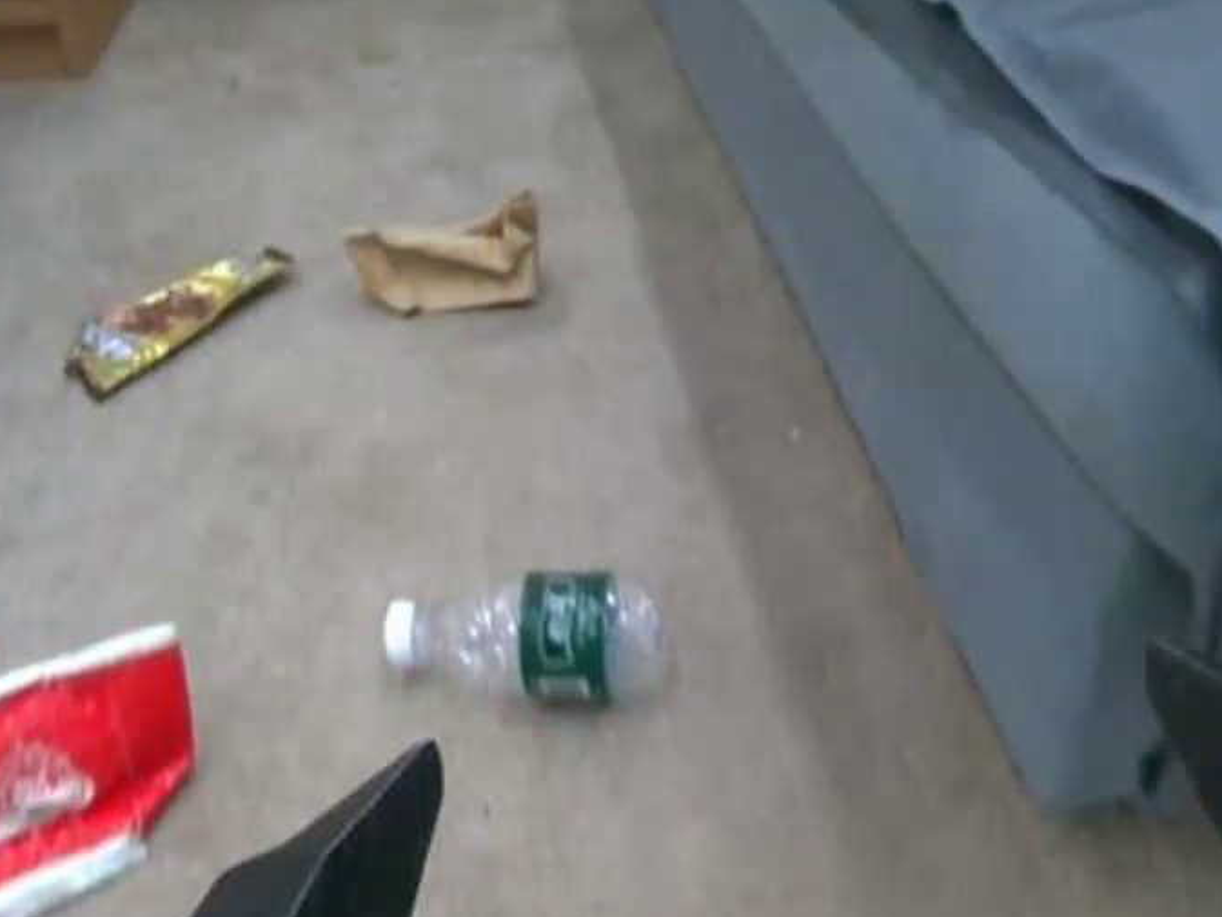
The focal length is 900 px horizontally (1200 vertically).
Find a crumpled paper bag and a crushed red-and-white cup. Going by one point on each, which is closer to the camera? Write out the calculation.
Crumpled paper bag: at (451, 255), depth ≈ 83.0 cm
Crushed red-and-white cup: at (28, 779), depth ≈ 46.9 cm
Comparison: 46.9 < 83.0
Answer: crushed red-and-white cup
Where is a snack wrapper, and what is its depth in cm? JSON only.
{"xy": [173, 315], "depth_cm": 81.5}
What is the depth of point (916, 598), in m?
0.635
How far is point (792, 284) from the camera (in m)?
0.854
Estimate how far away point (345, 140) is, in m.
1.080
